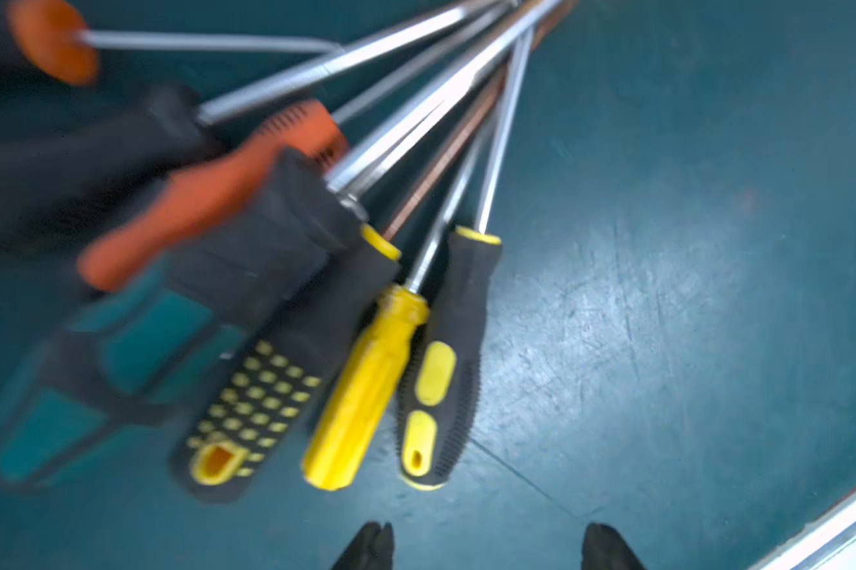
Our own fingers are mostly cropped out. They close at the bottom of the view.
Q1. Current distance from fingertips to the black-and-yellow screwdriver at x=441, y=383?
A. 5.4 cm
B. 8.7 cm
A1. A

